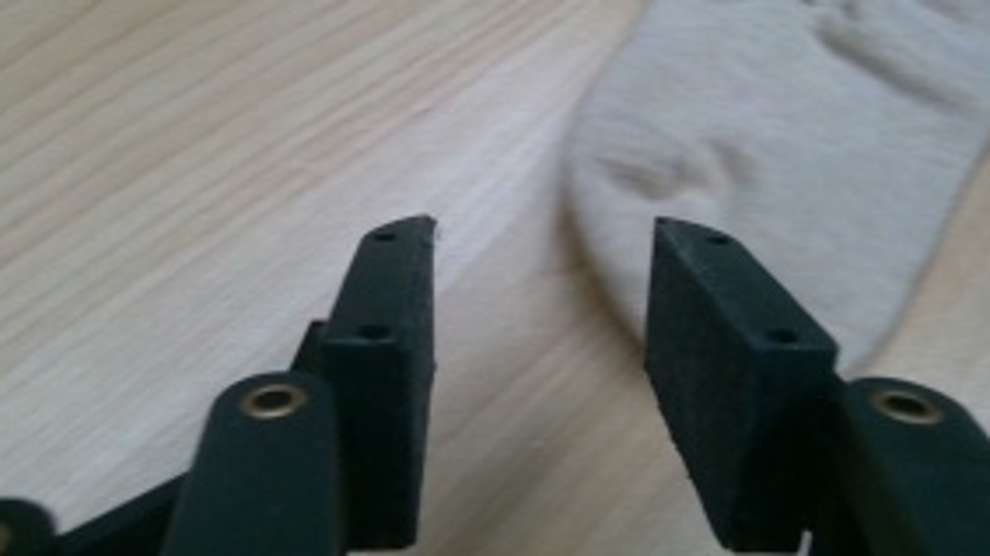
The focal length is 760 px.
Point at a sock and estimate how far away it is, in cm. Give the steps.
Pixel: (792, 113)
Endpoints: (641, 21), (960, 189)
Size in the image = √((960 - 641)² + (189 - 21)²) = 361 px
Actual size ≈ 8.3 cm
Depth = focal length · actual size / size in the image = 760 · 8.3 / 361 = 17.5 cm
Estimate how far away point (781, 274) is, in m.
0.156
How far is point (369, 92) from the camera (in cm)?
17.5
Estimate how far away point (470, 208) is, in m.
0.161
